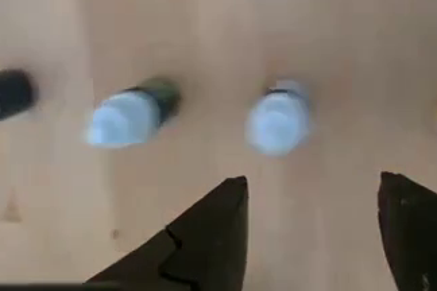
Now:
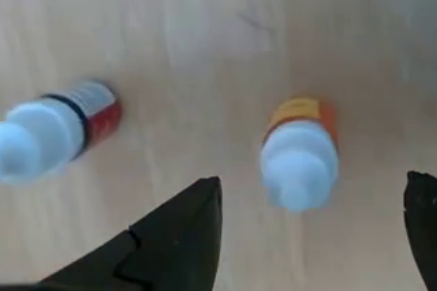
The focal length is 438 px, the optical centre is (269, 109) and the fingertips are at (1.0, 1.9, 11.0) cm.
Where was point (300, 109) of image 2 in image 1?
out of view
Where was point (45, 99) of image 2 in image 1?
[277, 90]
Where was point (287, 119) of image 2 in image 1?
out of view
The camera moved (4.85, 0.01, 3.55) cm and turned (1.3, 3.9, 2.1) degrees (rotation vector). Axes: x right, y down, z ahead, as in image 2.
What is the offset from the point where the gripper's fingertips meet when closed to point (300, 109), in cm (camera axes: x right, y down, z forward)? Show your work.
Match in image 1: out of view, so can't triangulate
Estimated depth ~ 11.4 cm
Right of the camera = (x - centre x) * depth / focal length = (300 - 269) * 11.4 / 438 = 0.8 cm
Down from the camera = (y - centre y) * depth / focal length = (109 - 109) * 11.4 / 438 = 0.0 cm
Offset = (right, down, depth) - fingertips = (0.8, 0.0, 11.4) - (1.0, 1.9, 11.0) = (-0.2, -1.9, 0.4) cm
Between the fingers? maybe
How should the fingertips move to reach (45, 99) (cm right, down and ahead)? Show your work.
Match in image 1: (277, 90)
Lens distortion: small
Without the rotation = (277, 90) rotated by (-1.3, -3.9, -2.1) degrees = (247, 100)
Parallax in x = 247 - 45 = 202 px
Pixels from centre = 247 - 269 = -22 px
Depth = (focal length * move right - pixels from centre * move ahead) / parallax = (438 * 4.85 - (-22) * 3.55) / 202 = (2124.3 - (-78.1)) / 202 = 2202.4 / 202 = 10.9 cm
Right of the camera = (x - centre x) * depth / focal length = (45 - 269) * 10.9 / 438 = -5.6 cm
Down from the camera = (y - centre y) * depth / focal length = (99 - 109) * 10.9 / 438 = -0.2 cm
Offset = (right, down, depth) - fingertips = (-5.6, -0.2, 10.9) - (1.0, 1.9, 11.0) = (-6.6, -2.1, -0.1) cm
Between the fingers? no
